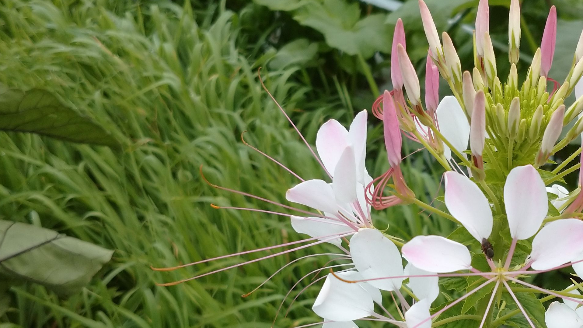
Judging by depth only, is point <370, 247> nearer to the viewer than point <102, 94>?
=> yep
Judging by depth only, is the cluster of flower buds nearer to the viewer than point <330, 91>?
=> yep
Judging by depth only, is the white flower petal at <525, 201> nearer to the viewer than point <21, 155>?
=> yep
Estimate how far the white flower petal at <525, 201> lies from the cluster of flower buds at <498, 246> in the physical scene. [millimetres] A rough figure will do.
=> about 45 mm
